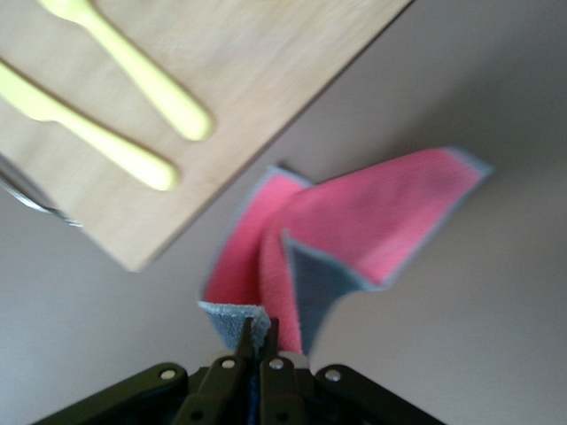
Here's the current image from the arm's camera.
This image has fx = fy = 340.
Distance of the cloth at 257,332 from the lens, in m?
0.142 metres
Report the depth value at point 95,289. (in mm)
311 millimetres
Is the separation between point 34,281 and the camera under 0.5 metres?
yep
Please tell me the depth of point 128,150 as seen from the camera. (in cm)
24.5 centimetres
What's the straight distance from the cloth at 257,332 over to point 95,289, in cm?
23.5 centimetres
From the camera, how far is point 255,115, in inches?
9.2 inches
